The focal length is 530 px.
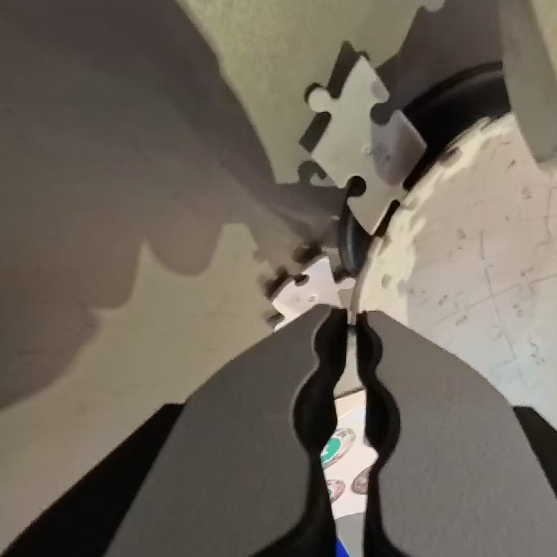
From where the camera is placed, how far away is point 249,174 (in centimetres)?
15.3

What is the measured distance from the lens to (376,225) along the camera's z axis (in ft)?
0.55

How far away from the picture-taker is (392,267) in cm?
15.7

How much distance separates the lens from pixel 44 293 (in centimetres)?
15.2

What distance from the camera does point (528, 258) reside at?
17.7 centimetres

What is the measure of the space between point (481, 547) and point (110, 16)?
11.7 cm

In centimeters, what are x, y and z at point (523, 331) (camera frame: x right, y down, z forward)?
(9.1, 2.0, 18.5)

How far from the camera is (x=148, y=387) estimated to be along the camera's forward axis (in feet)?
0.62

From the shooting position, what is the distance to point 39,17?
4.53 inches

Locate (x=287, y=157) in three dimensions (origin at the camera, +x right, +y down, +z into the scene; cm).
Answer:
(0.4, -3.1, 15.3)

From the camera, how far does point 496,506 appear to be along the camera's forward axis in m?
0.07

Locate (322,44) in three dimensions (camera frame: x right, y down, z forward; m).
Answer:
(0.012, -0.054, 0.137)

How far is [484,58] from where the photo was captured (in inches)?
6.15
